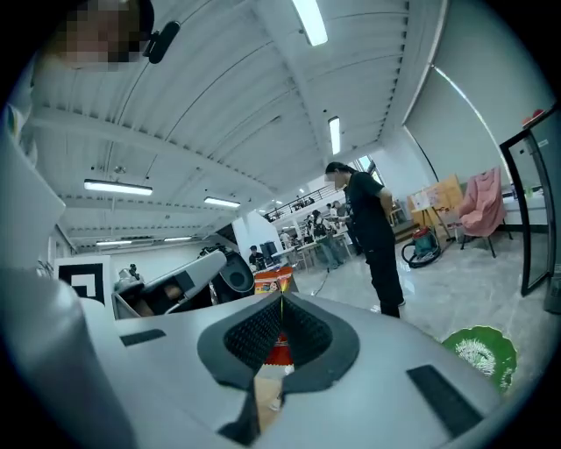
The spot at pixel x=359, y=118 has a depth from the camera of 7.2 ft.
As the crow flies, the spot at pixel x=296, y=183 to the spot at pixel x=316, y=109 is 8.5 ft.
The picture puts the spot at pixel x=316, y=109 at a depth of 5.6 ft.
